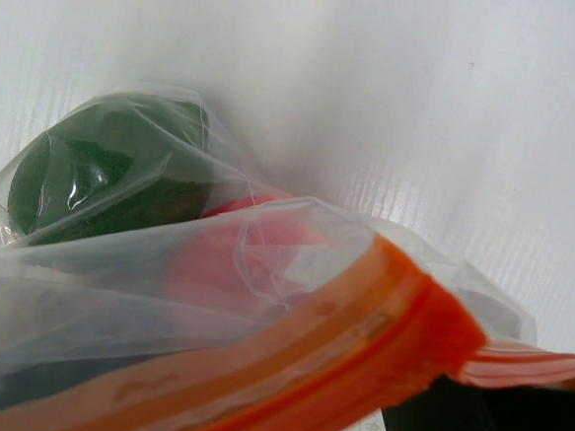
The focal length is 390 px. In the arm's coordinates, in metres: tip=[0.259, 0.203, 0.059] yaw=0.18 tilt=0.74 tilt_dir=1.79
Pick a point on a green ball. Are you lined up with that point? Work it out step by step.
Green ball: pixel (102, 182)
Where the gripper would land if lowered vertically: (263, 267)
Gap right in the picture ≈ -0.056 m
Gap up in the picture ≈ 0.042 m
Picture right, in the arm's axes = (cos(yaw), sin(yaw)) = (cos(0.18), sin(0.18)) = (0.984, 0.179)
Picture up, in the arm's axes = (-sin(yaw), cos(yaw)) = (-0.179, 0.984)
Move = gap right · picture right + gap up · picture up = -0.056 · (0.984, 0.179) + 0.042 · (-0.179, 0.984) = (-0.063, 0.031) m
Goal = tip + move = (0.259, 0.203) + (-0.063, 0.031) = (0.196, 0.234) m
Distance to move = √((-0.063)² + 0.031²) = 0.070 m
Lined up (within 0.02 m)? 0.070 ≥ 0.02, so no
